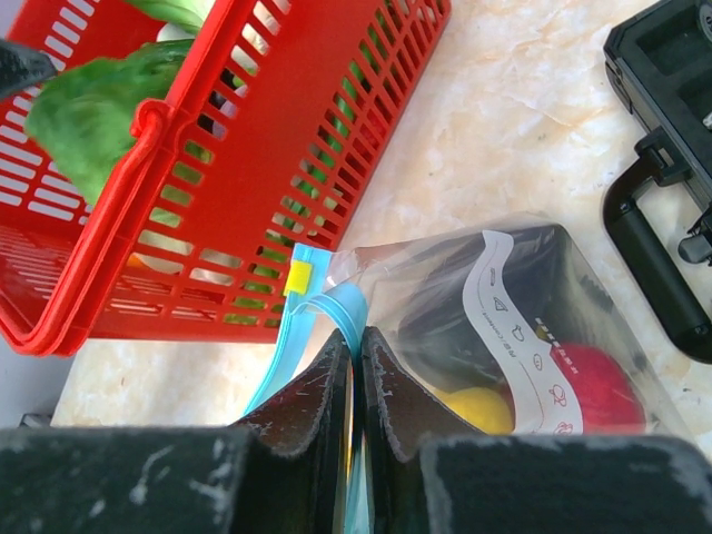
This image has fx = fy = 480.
how far away is point column 632, row 154 from point column 636, row 88
A) 0.5 inches
B) 0.8 inches
C) 1.4 inches
D) 2.2 inches
D
Is point column 632, row 154 in excess of 7 inches from the lens?
A) No
B) Yes
B
So how far away from us is point column 487, row 423 in this picture?
A) 43.3 inches
B) 91.6 inches
C) 9.7 inches
D) 20.5 inches
C
Which is further off, point column 396, row 238 or point column 701, row 432?
A) point column 396, row 238
B) point column 701, row 432
A
Distance of point column 636, row 88 from the lens?
A) 12.7 inches
B) 73.6 inches
C) 22.8 inches
D) 40.9 inches
A
